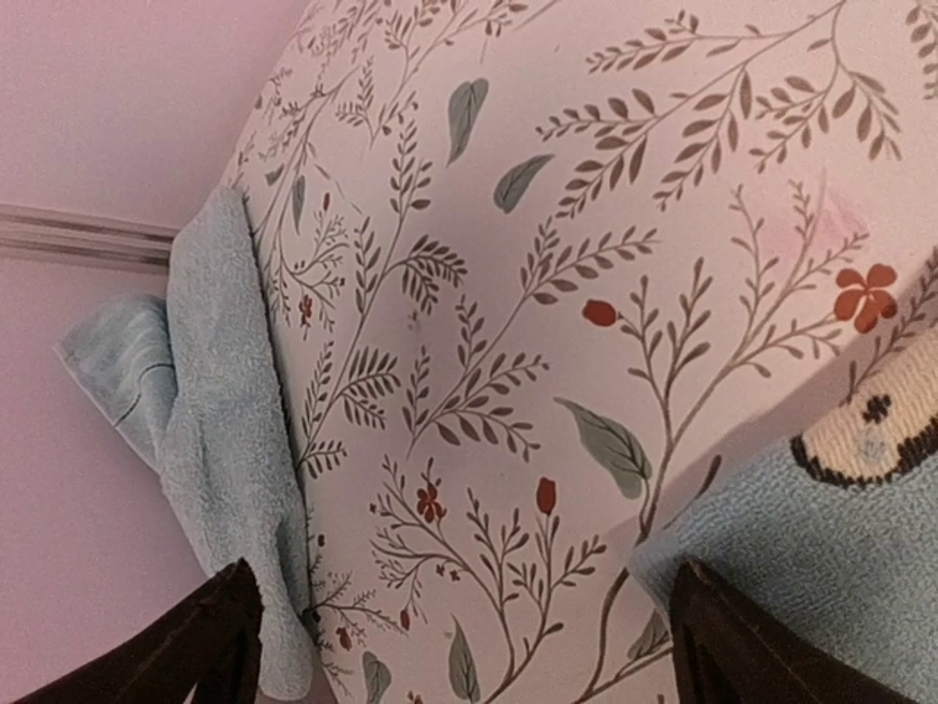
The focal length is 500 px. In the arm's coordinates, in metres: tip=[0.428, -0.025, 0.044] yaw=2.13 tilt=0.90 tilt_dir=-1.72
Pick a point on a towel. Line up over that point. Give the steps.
Towel: at (232, 483)
Where the gripper would land: (571, 551)
Error right in the image ≈ -0.160 m
Error up in the image ≈ -0.001 m
Image right, in the arm's axes = (cos(yaw), sin(yaw)) = (cos(2.13), sin(2.13)) = (-0.531, 0.848)
Image up, in the arm's axes = (-sin(yaw), cos(yaw)) = (-0.848, -0.531)
Move = error right · image right + error up · image up = -0.160 · (-0.531, 0.848) + (-0.001) · (-0.848, -0.531) = (0.086, -0.135) m
Target = tip + move = (0.428, -0.025) + (0.086, -0.135) = (0.514, -0.160) m
Distance to move = √(0.086² + (-0.135)²) = 0.160 m
Lined up already (within 0.02 m)? 0.160 ≥ 0.02, so no
